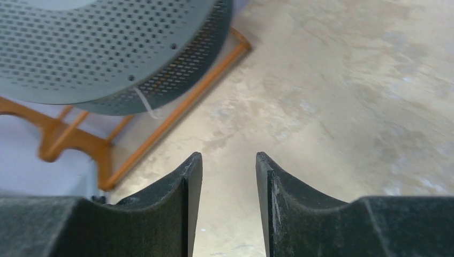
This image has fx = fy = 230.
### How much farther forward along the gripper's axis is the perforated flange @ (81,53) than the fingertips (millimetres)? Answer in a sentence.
The axial distance from the jaws to the perforated flange @ (81,53) is 37 millimetres.

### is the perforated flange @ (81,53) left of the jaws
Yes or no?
Yes.

